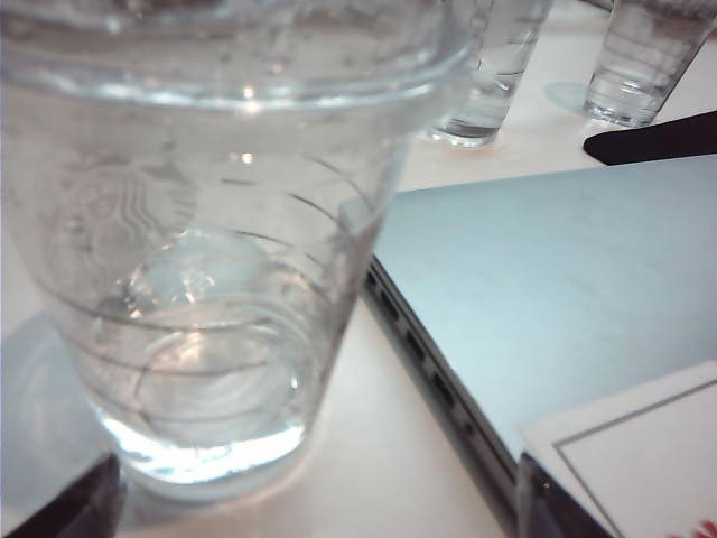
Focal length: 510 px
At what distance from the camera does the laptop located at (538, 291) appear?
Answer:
The depth is 210 mm.
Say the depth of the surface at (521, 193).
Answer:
Roughly 271 mm from the viewpoint.
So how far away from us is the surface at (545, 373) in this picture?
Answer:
I'd say 176 mm.
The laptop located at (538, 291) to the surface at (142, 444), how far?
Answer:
They're about 155 mm apart.
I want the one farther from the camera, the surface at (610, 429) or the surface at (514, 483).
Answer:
It's the surface at (610, 429).
